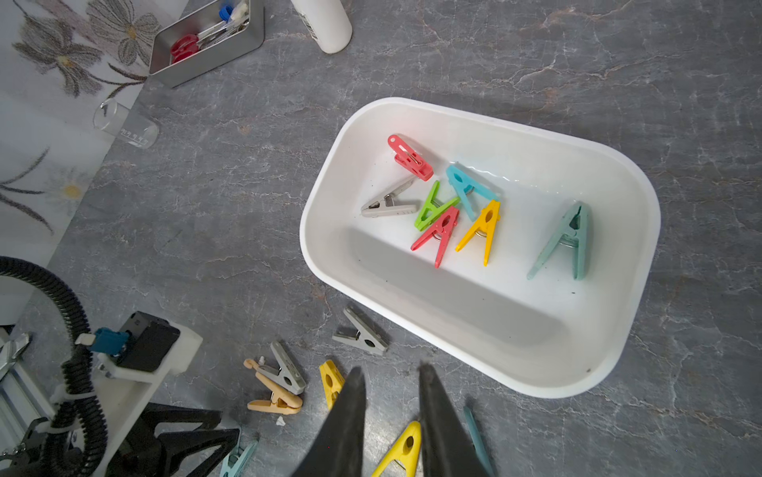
Projected onto the approach axis, the distance from the fingertips to the yellow clothespin near (485, 224) comes to 16 centimeters.
Seen from the wrist camera, the red clothespin near (408, 159) sits off the gripper axis vertically, at 3 centimeters up.
Distance from the fingertips to the teal plastic clothespin near (570, 235): 20 centimeters.
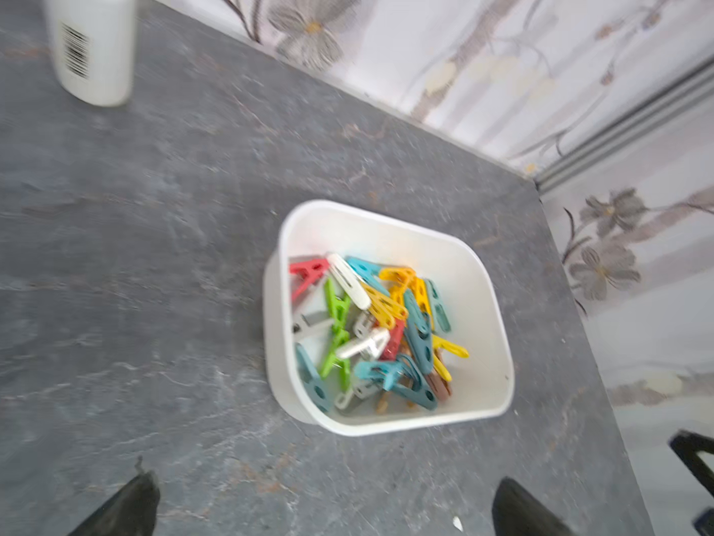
Projected onto the approach axis, the distance from the fingertips to the white clothespin near (347, 279) comes to 22 centimeters.
Seen from the wrist camera, the white bottle sits off the gripper axis vertically, at 13 centimeters up.
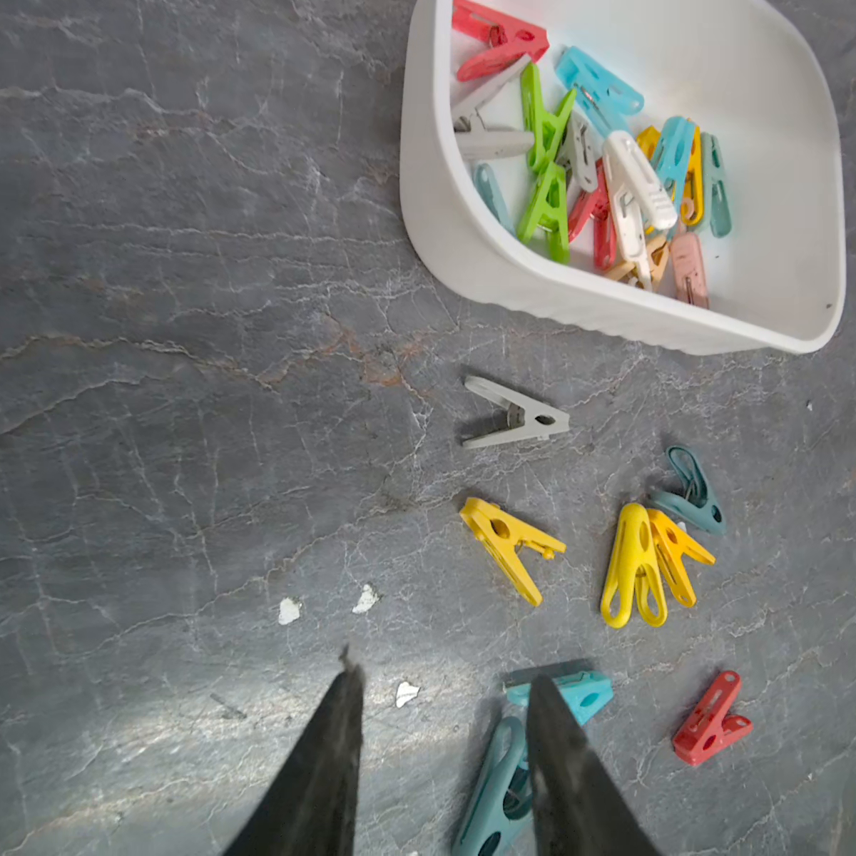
Projected onto the approach axis, the distance from the fingertips to the white clothespin near (483, 144) comes to 18 centimeters.
Seen from the wrist camera, the white clothespin near (483, 144) sits off the gripper axis vertically, at 10 centimeters up.
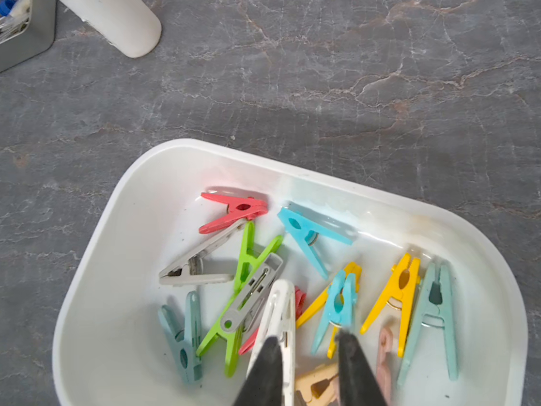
Projected onto the approach axis, the distance from the fingertips to the teal clothespin near (433, 304) comes to 8 centimeters.
